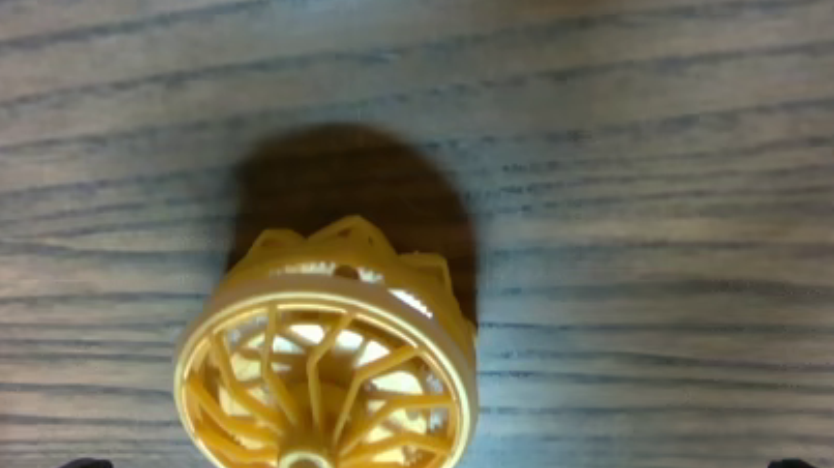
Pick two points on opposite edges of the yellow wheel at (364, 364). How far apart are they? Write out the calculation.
Real size ≈ 4.8 cm
Opposite edges: (176, 364), (474, 364)
Size in pixels = 474 − 176 = 298 px
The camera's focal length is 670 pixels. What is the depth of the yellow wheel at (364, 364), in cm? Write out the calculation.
Depth = focal length × real size / size in pixels = 670 × 4.8 / 298 = 10.8 cm
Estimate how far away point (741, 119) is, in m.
0.107
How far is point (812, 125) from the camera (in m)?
0.106
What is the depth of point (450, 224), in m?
0.119
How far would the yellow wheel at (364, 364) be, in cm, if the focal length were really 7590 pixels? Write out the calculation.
Depth = focal length × real size / size in pixels = 7590 × 4.8 / 298 = 122.3 cm
